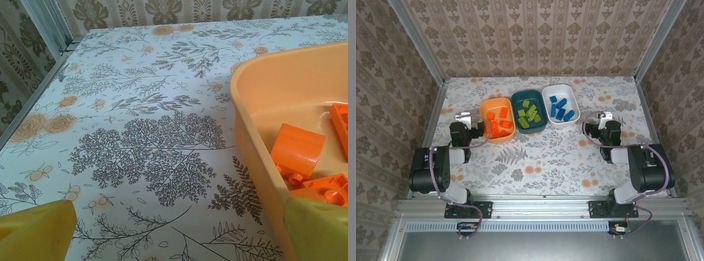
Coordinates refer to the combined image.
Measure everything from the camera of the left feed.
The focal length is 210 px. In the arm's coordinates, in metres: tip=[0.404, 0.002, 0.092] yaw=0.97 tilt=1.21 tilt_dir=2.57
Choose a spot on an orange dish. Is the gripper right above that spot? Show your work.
Orange dish: pixel (255, 92)
Going straight down, the gripper lands at: (188, 252)
Offset right in the image ~ 0.069 m
Offset up in the image ~ 0.122 m
Image right, in the arm's axes = (cos(yaw), sin(yaw)) = (cos(0.97), sin(0.97)) = (0.565, 0.825)
Image up, in the arm's axes = (-sin(yaw), cos(yaw)) = (-0.825, 0.565)
Move = offset right * image right + offset up * image up = 0.069 * (0.565, 0.825) + 0.122 * (-0.825, 0.565) = (-0.062, 0.126) m
Target = tip + move = (0.404, 0.002) + (-0.062, 0.126) = (0.342, 0.128) m
Distance to move = sqrt((-0.062)**2 + 0.126**2) = 0.140 m
Lined up (within 0.02 m)? 0.140 >= 0.02, so no
